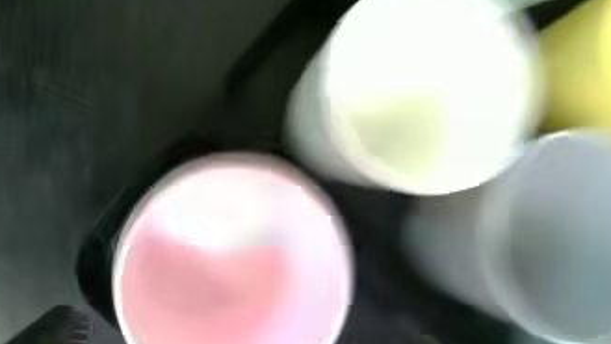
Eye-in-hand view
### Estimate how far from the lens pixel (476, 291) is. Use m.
0.250 metres

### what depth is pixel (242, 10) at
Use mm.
311 millimetres

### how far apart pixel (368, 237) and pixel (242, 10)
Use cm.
13.2 centimetres

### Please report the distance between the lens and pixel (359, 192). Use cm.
31.1 centimetres

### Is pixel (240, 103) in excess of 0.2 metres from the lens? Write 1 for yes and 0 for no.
1

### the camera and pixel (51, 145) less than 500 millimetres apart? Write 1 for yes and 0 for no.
1

